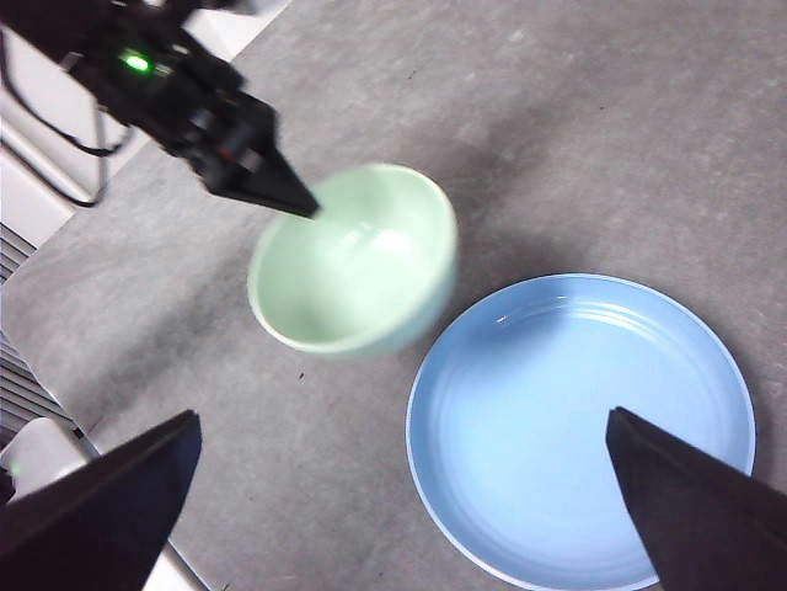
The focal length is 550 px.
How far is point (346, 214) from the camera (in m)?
0.404
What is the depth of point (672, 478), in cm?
9.6
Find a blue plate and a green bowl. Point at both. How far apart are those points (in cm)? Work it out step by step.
Blue plate: pixel (578, 424), depth ≈ 34.8 cm
Green bowl: pixel (355, 264), depth ≈ 41.3 cm
Gap in the image plane ≈ 17.8 cm
Depth gap = 41.3 - 34.8 = 6.5 cm
Total distance = sqrt(gap in the image plane^2 + depth gap^2) = sqrt(17.8^2 + 6.5^2) = 18.9 cm
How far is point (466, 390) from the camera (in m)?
0.385
